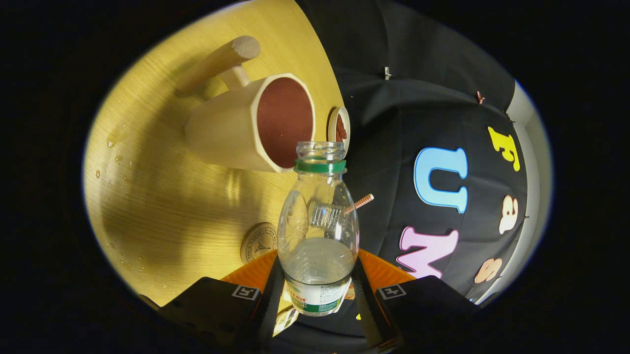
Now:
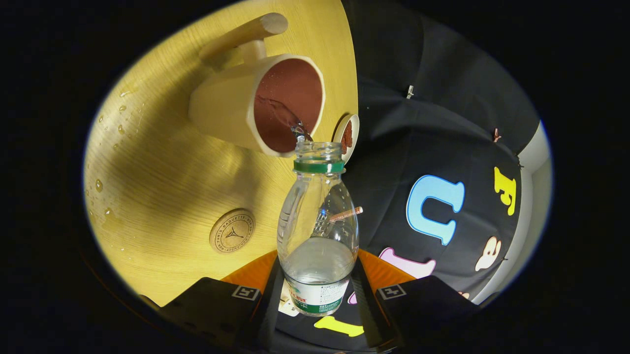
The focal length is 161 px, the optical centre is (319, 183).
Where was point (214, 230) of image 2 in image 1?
[243, 248]
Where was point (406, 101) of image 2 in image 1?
[386, 82]
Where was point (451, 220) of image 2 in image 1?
[461, 187]
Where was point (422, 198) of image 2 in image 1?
[427, 171]
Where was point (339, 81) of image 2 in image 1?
[315, 78]
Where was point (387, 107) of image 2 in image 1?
[369, 92]
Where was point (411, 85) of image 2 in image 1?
[386, 67]
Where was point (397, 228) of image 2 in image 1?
[411, 206]
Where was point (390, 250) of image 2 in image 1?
[410, 228]
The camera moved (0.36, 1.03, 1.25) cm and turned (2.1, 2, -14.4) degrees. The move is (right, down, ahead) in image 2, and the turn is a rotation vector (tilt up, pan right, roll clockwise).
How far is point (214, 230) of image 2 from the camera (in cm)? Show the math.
Same point in image 1: (243, 248)
Lens distortion: too large to triangulate
Depth ≈ 21.5 cm
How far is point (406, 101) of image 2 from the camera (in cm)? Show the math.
Same point in image 1: (386, 82)
Lens distortion: too large to triangulate
Depth ≈ 72.5 cm
